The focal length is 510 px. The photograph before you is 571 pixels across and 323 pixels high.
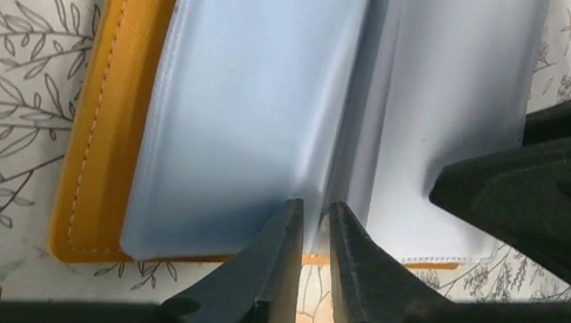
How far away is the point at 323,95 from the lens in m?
0.146

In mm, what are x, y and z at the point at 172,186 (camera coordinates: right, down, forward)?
(-26, 6, 121)

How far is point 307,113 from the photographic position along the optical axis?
14.4 centimetres

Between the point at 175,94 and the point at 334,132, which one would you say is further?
the point at 334,132

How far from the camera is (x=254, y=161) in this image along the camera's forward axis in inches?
5.31

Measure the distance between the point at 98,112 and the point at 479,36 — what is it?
110mm

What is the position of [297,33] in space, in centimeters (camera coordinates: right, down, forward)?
(0.4, -3.4, 13.5)

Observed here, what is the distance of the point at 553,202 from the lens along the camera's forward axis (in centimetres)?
13.8

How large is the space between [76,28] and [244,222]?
0.204 feet

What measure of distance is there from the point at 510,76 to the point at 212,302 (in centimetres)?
12.2

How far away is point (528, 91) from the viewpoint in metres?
0.159

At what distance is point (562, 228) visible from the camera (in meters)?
0.140

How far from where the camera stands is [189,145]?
122 mm

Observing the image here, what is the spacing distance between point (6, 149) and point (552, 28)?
229 mm

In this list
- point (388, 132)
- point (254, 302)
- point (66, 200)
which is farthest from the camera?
point (388, 132)

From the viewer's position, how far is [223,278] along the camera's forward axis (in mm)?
89

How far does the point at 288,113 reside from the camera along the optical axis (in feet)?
0.456

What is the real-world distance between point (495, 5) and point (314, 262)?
0.097 metres

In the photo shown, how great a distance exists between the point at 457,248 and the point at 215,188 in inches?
3.60

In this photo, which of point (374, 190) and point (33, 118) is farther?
point (374, 190)

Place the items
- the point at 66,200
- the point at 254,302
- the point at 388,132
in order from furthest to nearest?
the point at 388,132 → the point at 66,200 → the point at 254,302

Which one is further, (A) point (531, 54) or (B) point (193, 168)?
(A) point (531, 54)

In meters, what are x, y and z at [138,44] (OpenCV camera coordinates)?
(-0.032, -0.026, 0.112)
